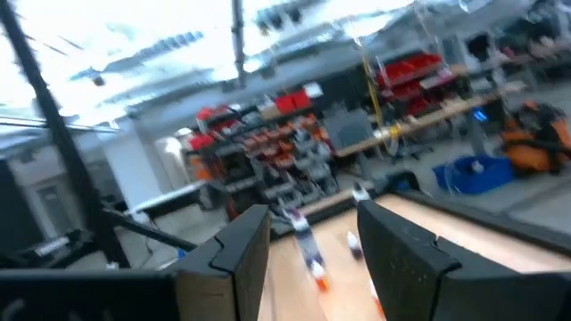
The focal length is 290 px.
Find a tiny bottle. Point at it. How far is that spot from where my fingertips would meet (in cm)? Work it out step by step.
Where the fingertips would meet: at (315, 210), depth ≈ 10.9 cm
Tiny bottle: at (318, 272), depth ≈ 46.9 cm
Forward = object depth - fingertip depth = 46.9 - 10.9 = 36.0 cm
Right of the fingertips ≈ 3.9 cm
Down from the fingertips ≈ 16.2 cm
Total distance = sqrt(forward^2 + right^2 + down^2) = sqrt(36.0^2 + 3.9^2 + 16.2^2) = 39.7 cm
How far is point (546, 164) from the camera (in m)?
2.266
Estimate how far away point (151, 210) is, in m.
3.576
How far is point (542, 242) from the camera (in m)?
0.381
